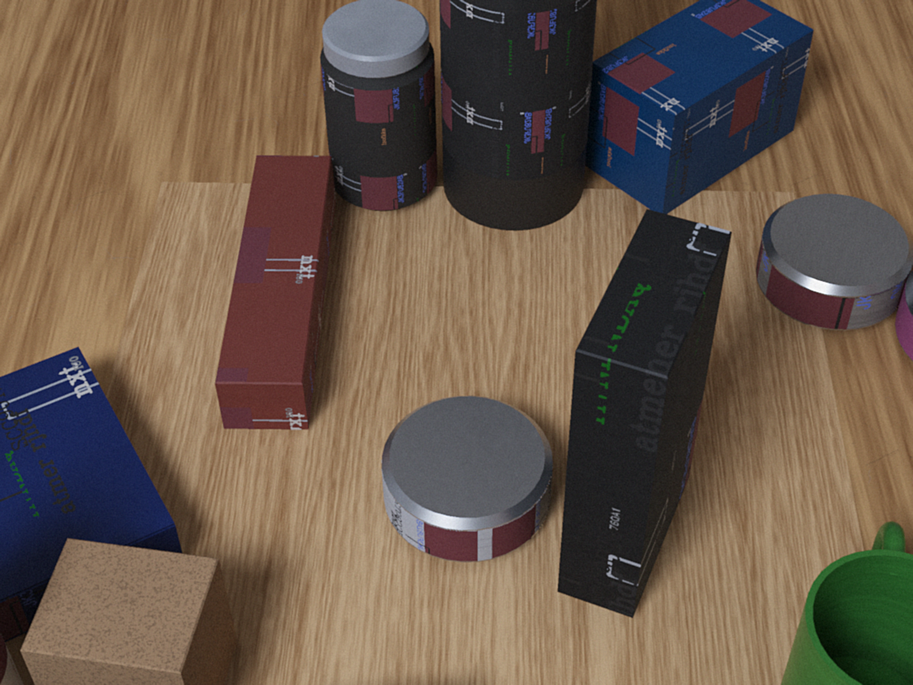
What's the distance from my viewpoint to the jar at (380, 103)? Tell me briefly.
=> The jar at (380, 103) is at a depth of 82.8 centimeters.
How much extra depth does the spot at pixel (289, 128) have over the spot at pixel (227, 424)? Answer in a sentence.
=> From the camera, the spot at pixel (289, 128) is more distant than the spot at pixel (227, 424) by 18.2 centimeters.
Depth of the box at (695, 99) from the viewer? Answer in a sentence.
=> The box at (695, 99) lies at roughly 84.0 centimeters from the camera.
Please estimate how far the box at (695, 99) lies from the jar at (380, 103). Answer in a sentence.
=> The real-world distance between the box at (695, 99) and the jar at (380, 103) is approximately 18.2 centimeters.
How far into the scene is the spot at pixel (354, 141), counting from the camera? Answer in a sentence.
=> The range from the camera to the spot at pixel (354, 141) is 85.1 centimeters.
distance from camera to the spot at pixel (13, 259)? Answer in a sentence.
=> The range from the camera to the spot at pixel (13, 259) is 87.1 centimeters.
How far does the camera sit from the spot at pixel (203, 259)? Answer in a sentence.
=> From the look of it, the spot at pixel (203, 259) is 86.7 centimeters from the camera.
